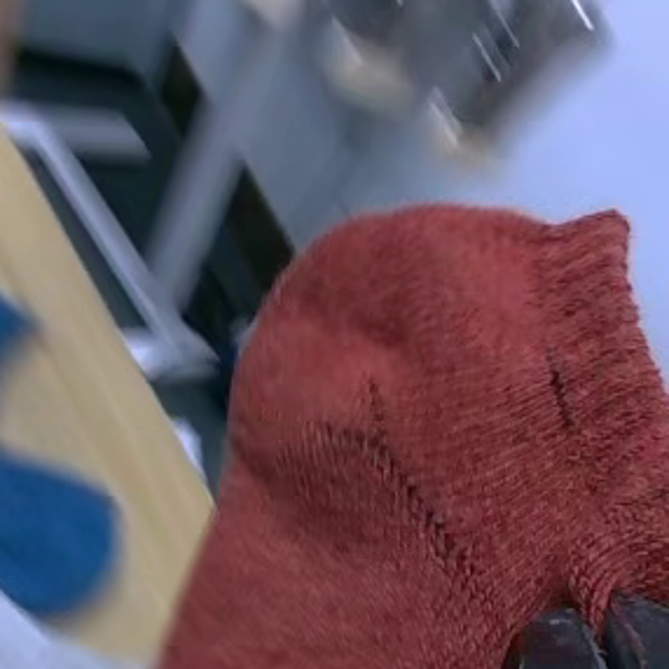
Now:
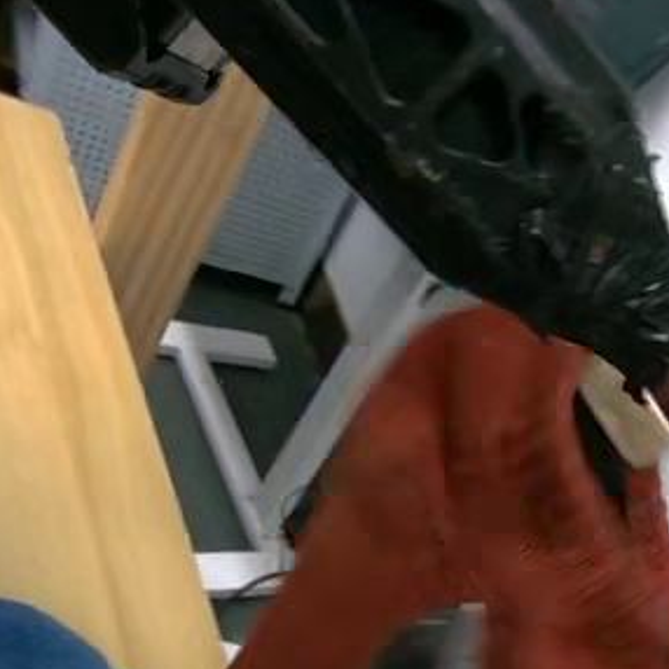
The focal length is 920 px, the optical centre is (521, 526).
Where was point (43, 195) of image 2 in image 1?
out of view
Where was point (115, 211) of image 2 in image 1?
out of view
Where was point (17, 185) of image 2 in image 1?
out of view
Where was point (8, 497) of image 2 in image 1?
out of view
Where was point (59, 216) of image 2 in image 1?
out of view
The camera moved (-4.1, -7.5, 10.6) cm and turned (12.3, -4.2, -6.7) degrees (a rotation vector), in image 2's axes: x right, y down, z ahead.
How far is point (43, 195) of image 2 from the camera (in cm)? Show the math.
Match in image 1: out of view, so can't triangulate
Depth by eye ≈ 46.0 cm
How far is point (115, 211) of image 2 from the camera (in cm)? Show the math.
Match in image 1: out of view, so can't triangulate
Depth by eye ≈ 45.7 cm
